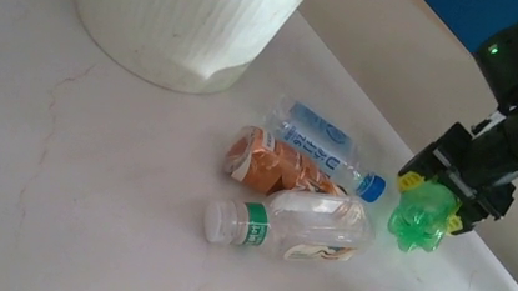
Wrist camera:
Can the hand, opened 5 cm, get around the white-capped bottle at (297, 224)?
no
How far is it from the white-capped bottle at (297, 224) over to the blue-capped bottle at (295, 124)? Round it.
13 cm
